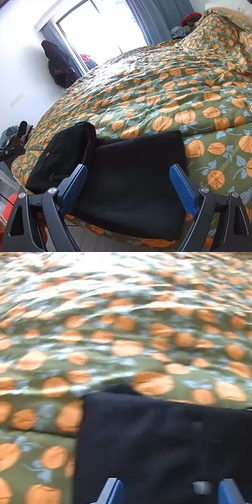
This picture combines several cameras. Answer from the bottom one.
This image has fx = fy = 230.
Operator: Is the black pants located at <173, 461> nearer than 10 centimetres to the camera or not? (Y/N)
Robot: N
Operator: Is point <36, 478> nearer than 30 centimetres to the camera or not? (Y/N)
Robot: Y
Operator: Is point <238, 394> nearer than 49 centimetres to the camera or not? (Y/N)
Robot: Y
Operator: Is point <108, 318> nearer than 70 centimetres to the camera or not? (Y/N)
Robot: Y
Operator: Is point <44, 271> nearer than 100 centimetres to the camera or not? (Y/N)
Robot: Y
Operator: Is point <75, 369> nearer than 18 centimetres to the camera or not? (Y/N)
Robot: N
